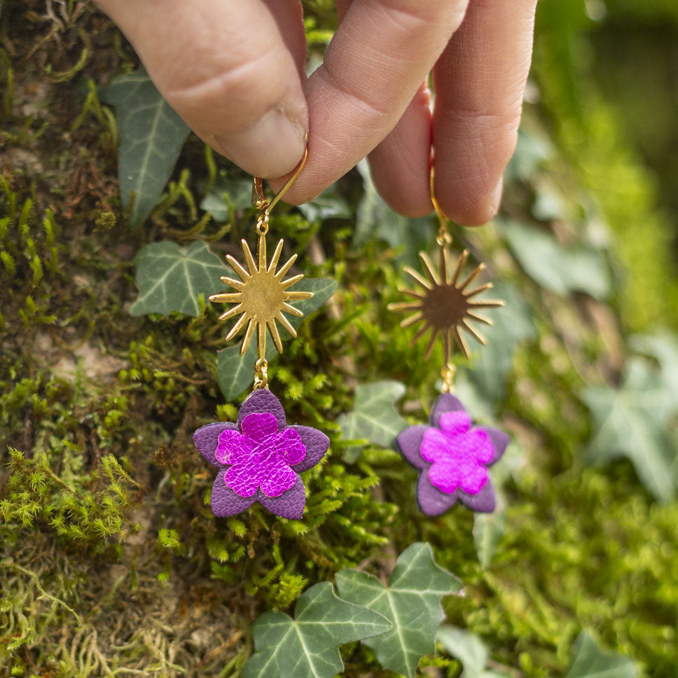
(1) Any idea how wide the gold starburst charm at x=260, y=295 is? (in inches) Digits only.
Solution: 0.7
(2) Give the depth of the ivy leaf at x=143, y=141 relative to the camera. (in inches) Digits only.
Solution: 6.7
(3) Where along the depth axis is the purple flower pendant at x=260, y=459, counting from the camera? (in inches) Digits only.
Solution: 6.1
(4) Please tell me how long the ivy leaf at x=143, y=141 is. (in inches) Digits only.
Solution: 1.1
(5) What's the actual width across the purple flower pendant at x=260, y=459? (in inches) Digits only.
Solution: 0.8
(6) How much jaw opening does the earring at x=260, y=415 require? (in inches) Digits only.
Solution: 0.9
